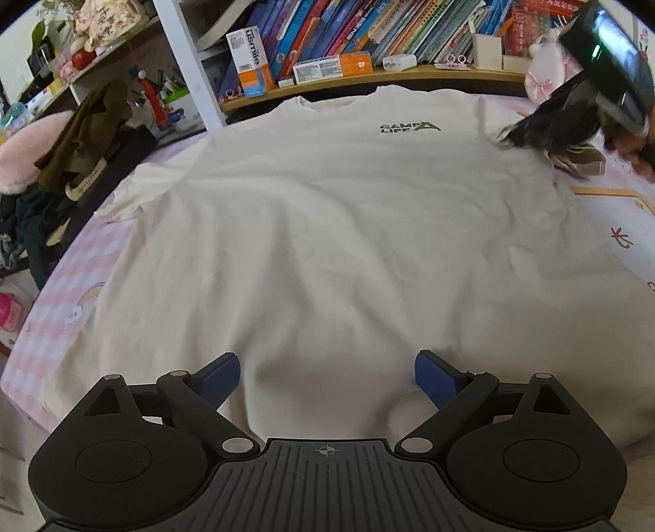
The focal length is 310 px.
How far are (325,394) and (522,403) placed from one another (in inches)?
4.37

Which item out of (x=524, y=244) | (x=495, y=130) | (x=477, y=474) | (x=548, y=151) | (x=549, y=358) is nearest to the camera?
(x=477, y=474)

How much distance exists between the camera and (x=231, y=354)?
0.13m

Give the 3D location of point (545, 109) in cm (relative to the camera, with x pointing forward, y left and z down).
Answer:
(20.5, -21.0, -16.7)

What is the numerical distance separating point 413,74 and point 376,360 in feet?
1.68

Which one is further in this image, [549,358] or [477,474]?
[549,358]

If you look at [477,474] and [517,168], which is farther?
[517,168]

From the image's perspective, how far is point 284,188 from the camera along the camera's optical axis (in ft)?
1.02

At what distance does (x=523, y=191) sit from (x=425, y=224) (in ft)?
0.37

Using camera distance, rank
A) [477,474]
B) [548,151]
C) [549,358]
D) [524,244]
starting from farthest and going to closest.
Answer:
[548,151], [524,244], [549,358], [477,474]

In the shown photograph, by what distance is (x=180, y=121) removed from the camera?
0.58m

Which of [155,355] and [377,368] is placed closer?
[377,368]

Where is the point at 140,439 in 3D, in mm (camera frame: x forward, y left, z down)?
(54, 44, 37)

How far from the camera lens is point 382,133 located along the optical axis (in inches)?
13.76

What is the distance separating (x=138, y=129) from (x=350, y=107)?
51.1 cm

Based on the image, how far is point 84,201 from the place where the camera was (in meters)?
0.45

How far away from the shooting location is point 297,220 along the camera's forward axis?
0.27 m

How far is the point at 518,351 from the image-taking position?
0.491ft

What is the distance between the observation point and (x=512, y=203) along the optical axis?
0.23 meters

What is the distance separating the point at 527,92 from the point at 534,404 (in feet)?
1.85

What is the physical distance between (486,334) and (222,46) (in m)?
0.69

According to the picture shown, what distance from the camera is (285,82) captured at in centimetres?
48.9

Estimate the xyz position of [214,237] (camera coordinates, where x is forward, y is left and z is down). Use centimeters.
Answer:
(28.1, 11.1, -4.2)
